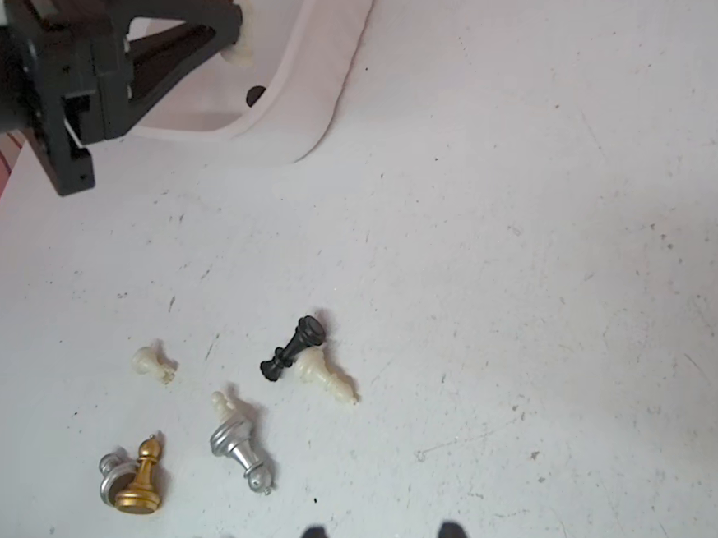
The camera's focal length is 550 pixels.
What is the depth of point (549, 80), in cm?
30.4
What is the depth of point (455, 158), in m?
0.319
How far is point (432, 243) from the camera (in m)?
0.308
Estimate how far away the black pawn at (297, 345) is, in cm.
33.3
